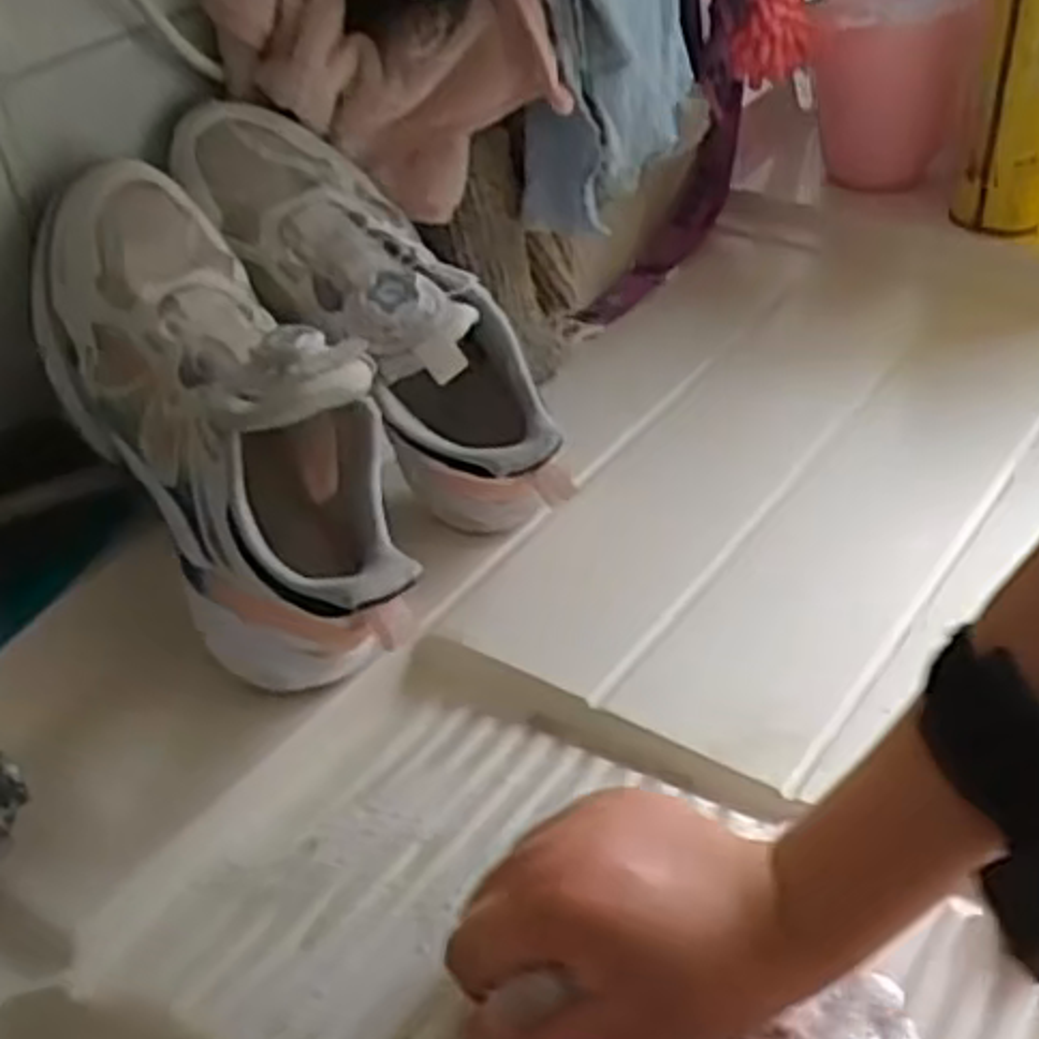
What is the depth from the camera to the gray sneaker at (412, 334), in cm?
58.6
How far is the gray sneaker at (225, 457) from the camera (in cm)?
50.7
